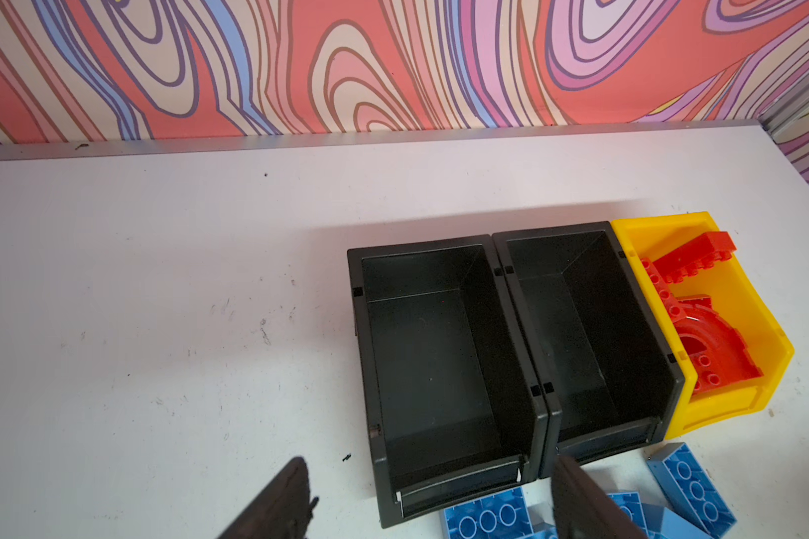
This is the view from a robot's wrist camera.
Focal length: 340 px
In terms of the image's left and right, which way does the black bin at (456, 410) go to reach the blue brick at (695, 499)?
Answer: right
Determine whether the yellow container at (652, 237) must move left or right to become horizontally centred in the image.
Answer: left
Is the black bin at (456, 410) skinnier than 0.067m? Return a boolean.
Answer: false
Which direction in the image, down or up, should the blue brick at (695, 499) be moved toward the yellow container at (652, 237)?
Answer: up
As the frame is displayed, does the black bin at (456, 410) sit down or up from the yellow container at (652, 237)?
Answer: down
